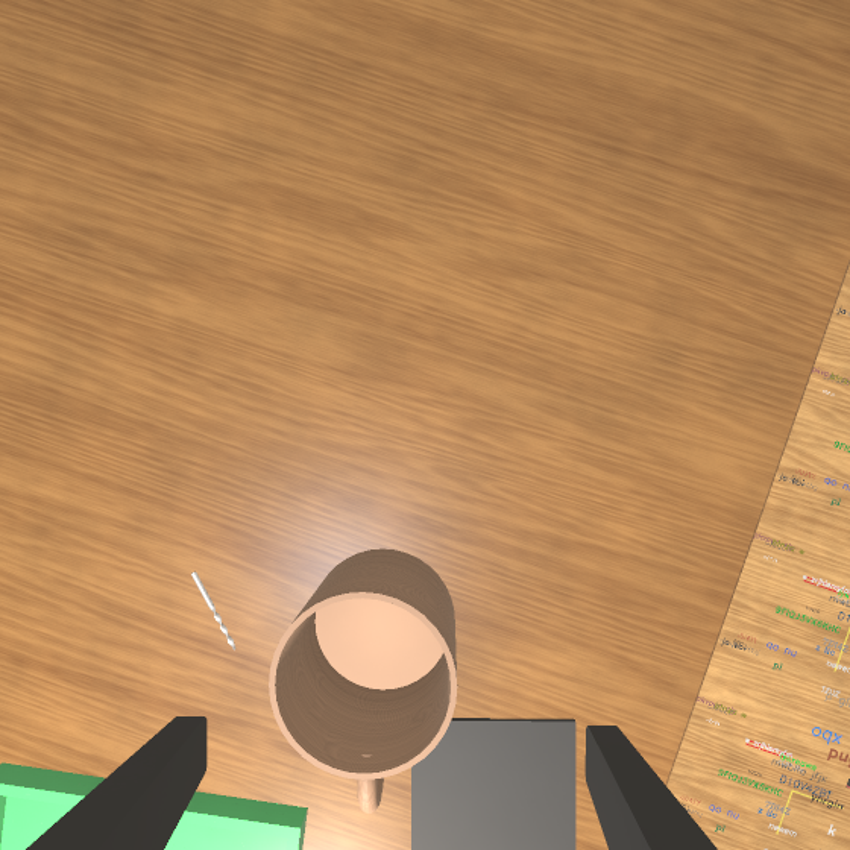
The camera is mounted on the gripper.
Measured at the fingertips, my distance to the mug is 12 inches.
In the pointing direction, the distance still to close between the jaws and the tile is 11 inches.
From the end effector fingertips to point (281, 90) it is 16 inches.
